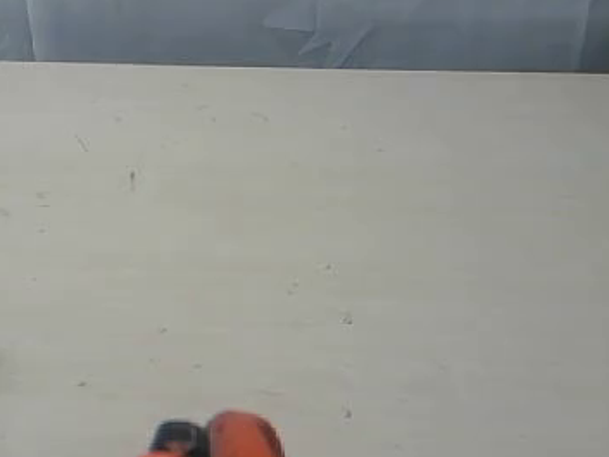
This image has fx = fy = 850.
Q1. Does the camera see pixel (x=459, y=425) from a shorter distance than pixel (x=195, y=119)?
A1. Yes.

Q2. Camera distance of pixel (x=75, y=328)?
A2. 39.8 cm.

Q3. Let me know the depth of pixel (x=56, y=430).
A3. 34.3 cm.

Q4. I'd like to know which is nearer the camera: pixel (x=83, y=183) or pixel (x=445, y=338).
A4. Pixel (x=445, y=338).

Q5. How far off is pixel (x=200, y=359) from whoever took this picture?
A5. 38.6 cm.

